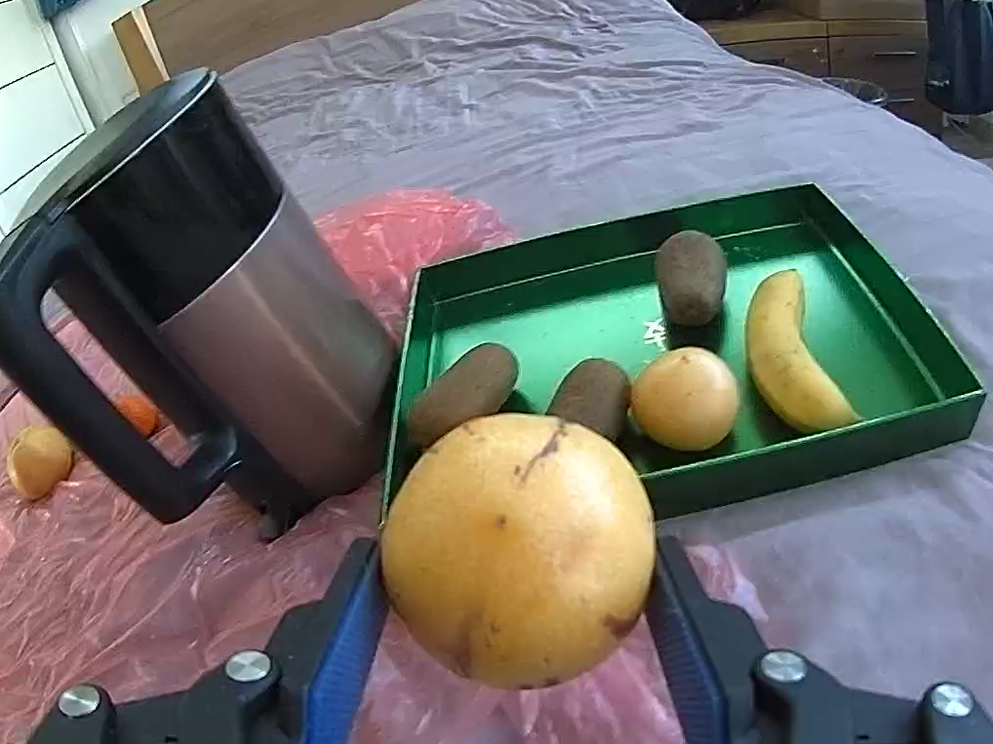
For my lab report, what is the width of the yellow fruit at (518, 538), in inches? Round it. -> Looks like 2 in.
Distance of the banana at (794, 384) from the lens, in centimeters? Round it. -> The banana at (794, 384) sits about 26 cm away.
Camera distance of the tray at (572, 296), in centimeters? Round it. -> About 40 cm from the camera.
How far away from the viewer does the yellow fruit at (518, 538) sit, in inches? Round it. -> Somewhere near 4 in.
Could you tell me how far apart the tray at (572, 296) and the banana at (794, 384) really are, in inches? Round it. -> Estimated: 7 in.
